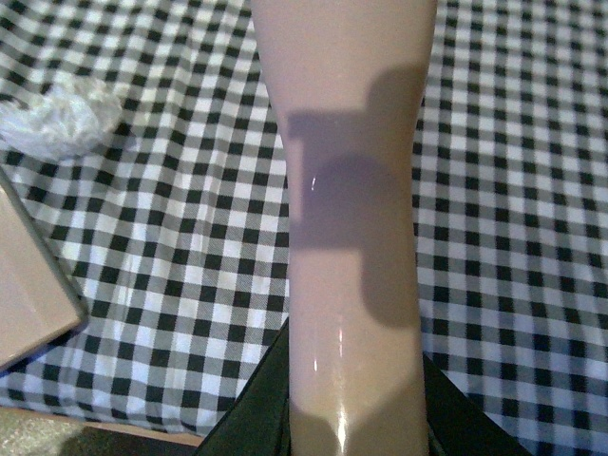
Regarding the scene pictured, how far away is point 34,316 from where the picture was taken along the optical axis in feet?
0.673

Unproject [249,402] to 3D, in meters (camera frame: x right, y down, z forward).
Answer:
(-0.010, 0.031, 0.068)

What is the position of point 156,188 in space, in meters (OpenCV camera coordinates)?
(-0.094, -0.028, 0.239)

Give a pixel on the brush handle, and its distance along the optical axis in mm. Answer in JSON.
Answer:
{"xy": [347, 238], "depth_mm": 67}

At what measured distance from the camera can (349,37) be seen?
0.072 metres

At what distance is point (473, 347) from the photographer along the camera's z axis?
219mm

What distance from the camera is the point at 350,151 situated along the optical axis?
7.0 cm

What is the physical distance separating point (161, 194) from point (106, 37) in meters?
0.131

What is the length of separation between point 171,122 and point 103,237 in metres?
0.087

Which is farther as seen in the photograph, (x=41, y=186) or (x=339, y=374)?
(x=41, y=186)

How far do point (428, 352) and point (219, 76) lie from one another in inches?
8.90

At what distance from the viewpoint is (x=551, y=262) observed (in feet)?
0.771

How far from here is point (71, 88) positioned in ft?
0.723

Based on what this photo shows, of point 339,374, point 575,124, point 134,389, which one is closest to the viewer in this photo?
point 339,374

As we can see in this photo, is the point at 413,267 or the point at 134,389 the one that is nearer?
the point at 413,267

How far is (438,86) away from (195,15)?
0.607ft

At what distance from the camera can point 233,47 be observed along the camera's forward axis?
0.270 m

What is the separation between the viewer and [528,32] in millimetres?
285
